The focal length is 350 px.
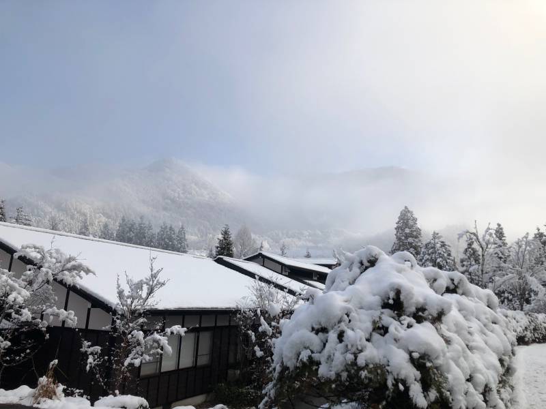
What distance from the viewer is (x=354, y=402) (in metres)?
3.95

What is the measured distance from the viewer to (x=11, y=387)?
9250 millimetres

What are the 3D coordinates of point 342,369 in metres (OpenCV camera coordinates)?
(0.73, 1.74, 3.70)

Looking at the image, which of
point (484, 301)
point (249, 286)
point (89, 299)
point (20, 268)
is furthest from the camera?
point (249, 286)

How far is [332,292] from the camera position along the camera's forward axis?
4266mm

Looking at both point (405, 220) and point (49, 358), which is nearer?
point (49, 358)

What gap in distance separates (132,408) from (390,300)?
5.16 m

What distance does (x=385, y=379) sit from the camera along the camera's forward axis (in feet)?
11.8

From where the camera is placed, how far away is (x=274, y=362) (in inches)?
173

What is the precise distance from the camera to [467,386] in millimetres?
3807

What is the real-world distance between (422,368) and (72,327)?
29.2ft

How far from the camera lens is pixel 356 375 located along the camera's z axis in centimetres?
369

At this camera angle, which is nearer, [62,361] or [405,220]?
[62,361]

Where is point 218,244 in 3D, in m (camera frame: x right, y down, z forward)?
(-7.07, 5.14, 45.16)

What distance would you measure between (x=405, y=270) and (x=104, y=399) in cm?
587

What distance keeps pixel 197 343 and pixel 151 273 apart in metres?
3.98

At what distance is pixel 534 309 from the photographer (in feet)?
73.9

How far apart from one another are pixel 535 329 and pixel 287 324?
19.9 meters

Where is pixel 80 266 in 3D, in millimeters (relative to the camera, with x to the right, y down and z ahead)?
(-4196, 1344, 7637)

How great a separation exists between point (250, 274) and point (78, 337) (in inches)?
377

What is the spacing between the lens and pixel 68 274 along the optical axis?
7.53 meters

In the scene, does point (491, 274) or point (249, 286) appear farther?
point (491, 274)

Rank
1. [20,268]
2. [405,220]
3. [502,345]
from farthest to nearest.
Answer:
[405,220]
[20,268]
[502,345]
